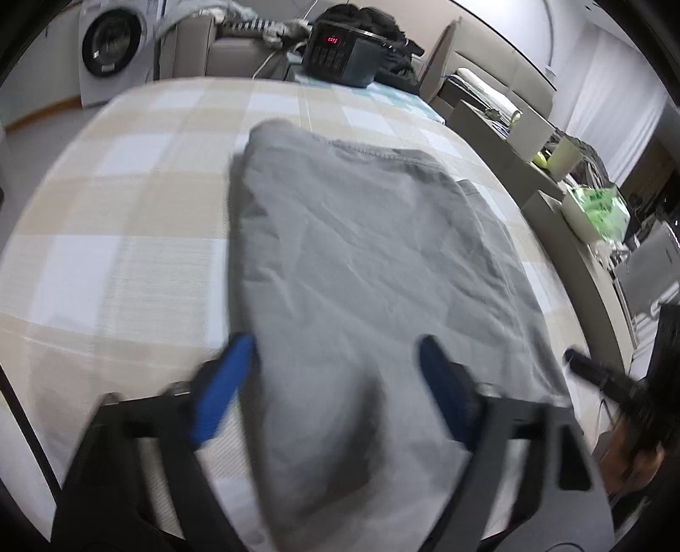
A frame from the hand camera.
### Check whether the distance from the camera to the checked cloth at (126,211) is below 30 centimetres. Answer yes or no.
Yes.

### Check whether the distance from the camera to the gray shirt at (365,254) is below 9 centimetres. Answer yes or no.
No.

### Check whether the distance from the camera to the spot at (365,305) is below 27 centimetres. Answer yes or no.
Yes.

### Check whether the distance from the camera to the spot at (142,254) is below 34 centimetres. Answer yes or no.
Yes.

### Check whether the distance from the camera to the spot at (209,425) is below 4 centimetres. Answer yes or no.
No.

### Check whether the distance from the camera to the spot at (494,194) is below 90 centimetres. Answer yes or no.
Yes.

